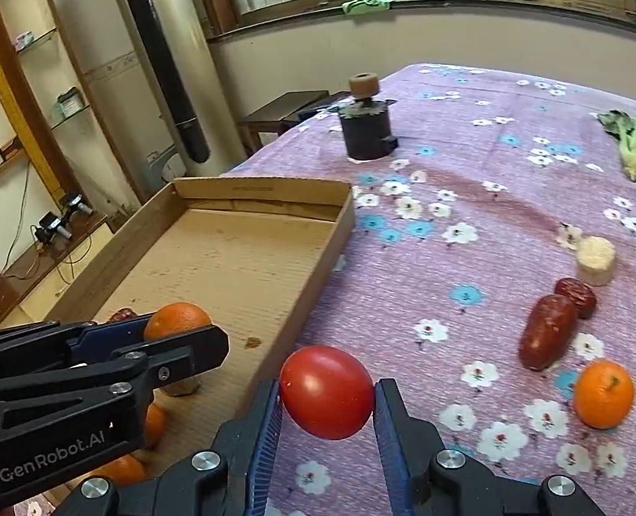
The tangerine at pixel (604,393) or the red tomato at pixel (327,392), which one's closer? The red tomato is closer.
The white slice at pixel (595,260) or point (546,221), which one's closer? The white slice at pixel (595,260) is closer.
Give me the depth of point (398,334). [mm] Depth: 229 mm.
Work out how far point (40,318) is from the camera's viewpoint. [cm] Point (40,318) sits about 137.1 cm away.
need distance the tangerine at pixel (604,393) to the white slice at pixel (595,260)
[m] Around 0.105 m.
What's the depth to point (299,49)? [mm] I'd estimate 1580 mm.
